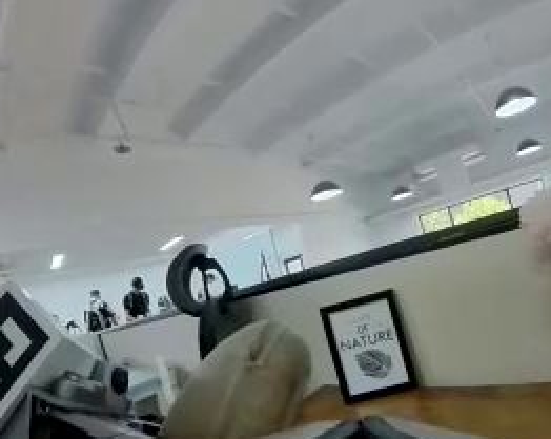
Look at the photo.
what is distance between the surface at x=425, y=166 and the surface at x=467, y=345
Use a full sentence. The actual distance between the surface at x=425, y=166 and the surface at x=467, y=345 is close to 5.65 m.
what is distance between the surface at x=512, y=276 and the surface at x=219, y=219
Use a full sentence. The actual distance between the surface at x=512, y=276 and the surface at x=219, y=219 is close to 4.65 m.
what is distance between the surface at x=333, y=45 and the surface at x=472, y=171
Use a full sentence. The actual distance between the surface at x=333, y=45 and the surface at x=472, y=171 is close to 3.43 m.
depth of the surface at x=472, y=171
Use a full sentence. In camera coordinates, the surface at x=472, y=171 has a depth of 5.06 m.
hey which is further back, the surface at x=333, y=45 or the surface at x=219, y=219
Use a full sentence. Of the surface at x=333, y=45 and the surface at x=219, y=219, the one farther from the camera is the surface at x=219, y=219.
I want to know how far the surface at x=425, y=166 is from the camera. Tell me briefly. The scene depth at the surface at x=425, y=166 is 5.41 m.
